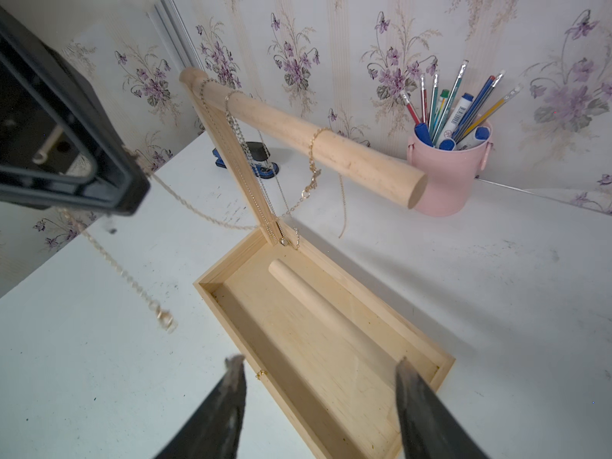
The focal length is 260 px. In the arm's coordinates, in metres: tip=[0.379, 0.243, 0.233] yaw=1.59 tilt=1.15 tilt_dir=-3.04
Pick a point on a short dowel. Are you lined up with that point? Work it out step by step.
Short dowel: at (304, 290)
Going straight down, the gripper lands at: (353, 425)
Error right in the image ≈ -0.024 m
Error up in the image ≈ 0.072 m
Image right, in the arm's axes = (cos(yaw), sin(yaw)) = (cos(1.59), sin(1.59)) = (-0.019, 1.000)
Image up, in the arm's axes = (-sin(yaw), cos(yaw)) = (-1.000, -0.019)
Move = error right * image right + error up * image up = -0.024 * (-0.019, 1.000) + 0.072 * (-1.000, -0.019) = (-0.072, -0.025) m
Target = tip + move = (0.379, 0.243) + (-0.072, -0.025) = (0.307, 0.218) m
Distance to move = sqrt((-0.072)^2 + (-0.025)^2) = 0.076 m
Lined up (within 0.02 m)? 0.076 >= 0.02, so no
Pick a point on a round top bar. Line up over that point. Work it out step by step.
Round top bar: at (304, 138)
Going straight down, the gripper lands at: (353, 425)
Error right in the image ≈ -0.006 m
Error up in the image ≈ 0.115 m
Image right, in the arm's axes = (cos(yaw), sin(yaw)) = (cos(1.59), sin(1.59)) = (-0.019, 1.000)
Image up, in the arm's axes = (-sin(yaw), cos(yaw)) = (-1.000, -0.019)
Move = error right * image right + error up * image up = -0.006 * (-0.019, 1.000) + 0.115 * (-1.000, -0.019) = (-0.115, -0.008) m
Target = tip + move = (0.379, 0.243) + (-0.115, -0.008) = (0.264, 0.235) m
Distance to move = sqrt((-0.115)^2 + (-0.008)^2) = 0.115 m
Already lined up (within 0.02 m)? 0.115 >= 0.02, so no
